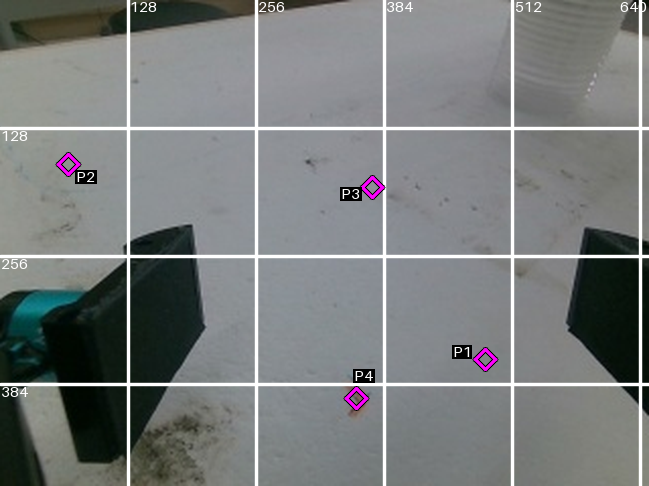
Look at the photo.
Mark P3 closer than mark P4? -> no
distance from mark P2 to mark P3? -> 15.1 cm
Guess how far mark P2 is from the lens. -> 22.2 cm
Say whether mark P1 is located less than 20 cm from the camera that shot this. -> yes
